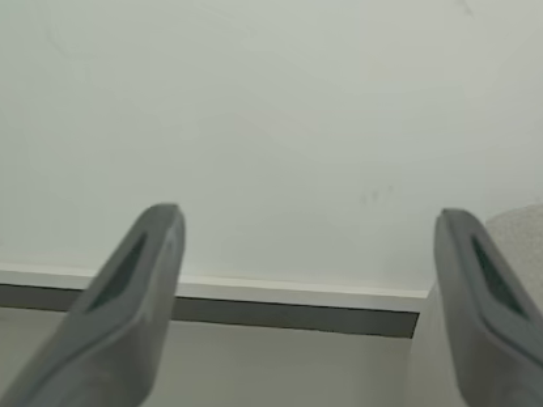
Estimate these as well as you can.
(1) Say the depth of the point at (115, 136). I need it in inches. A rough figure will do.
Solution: It's about 29 in away.
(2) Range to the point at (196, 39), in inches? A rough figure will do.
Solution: Looks like 27 in.
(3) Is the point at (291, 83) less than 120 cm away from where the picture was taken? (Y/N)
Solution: Y.
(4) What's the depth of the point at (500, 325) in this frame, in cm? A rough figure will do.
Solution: I'd estimate 8 cm.
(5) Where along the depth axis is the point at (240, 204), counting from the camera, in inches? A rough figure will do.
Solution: Depth: 30 in.
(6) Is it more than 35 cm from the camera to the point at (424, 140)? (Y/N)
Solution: Y.
